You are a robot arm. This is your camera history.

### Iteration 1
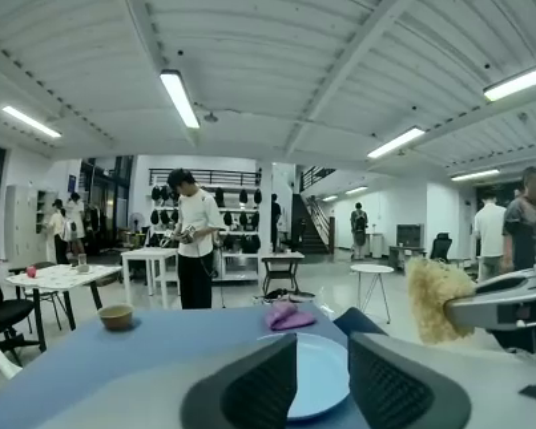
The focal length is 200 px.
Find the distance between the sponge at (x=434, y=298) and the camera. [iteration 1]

0.15 m


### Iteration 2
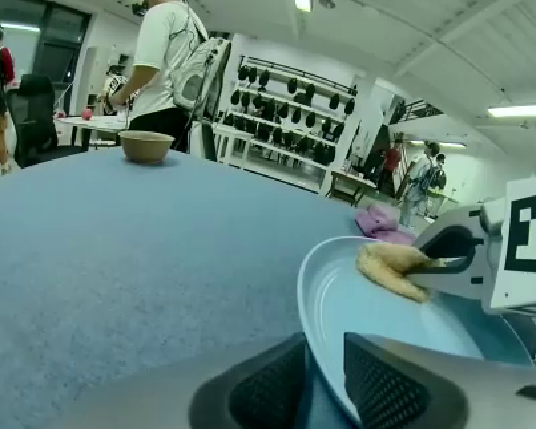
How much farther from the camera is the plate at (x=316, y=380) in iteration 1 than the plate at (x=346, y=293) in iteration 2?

0.13 m

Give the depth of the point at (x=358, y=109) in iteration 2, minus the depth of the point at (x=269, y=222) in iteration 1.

-0.90 m

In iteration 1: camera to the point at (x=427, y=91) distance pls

1.73 m

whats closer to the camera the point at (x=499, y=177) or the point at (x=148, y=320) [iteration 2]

The point at (x=148, y=320)

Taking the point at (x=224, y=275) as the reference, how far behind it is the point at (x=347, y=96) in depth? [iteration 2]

2.53 m

